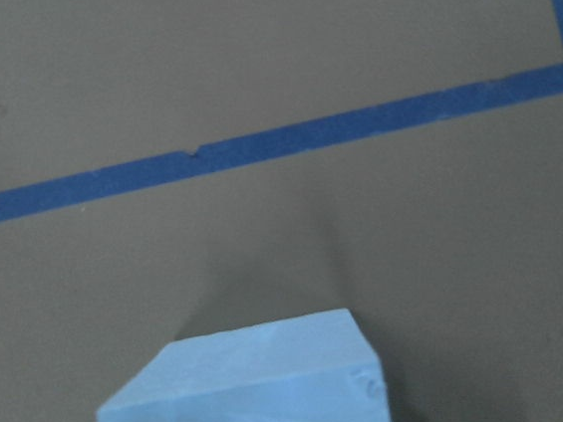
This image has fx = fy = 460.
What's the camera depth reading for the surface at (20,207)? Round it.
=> 16cm
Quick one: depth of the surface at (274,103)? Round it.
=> 16cm
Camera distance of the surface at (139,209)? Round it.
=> 16cm
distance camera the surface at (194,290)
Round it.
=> 16cm
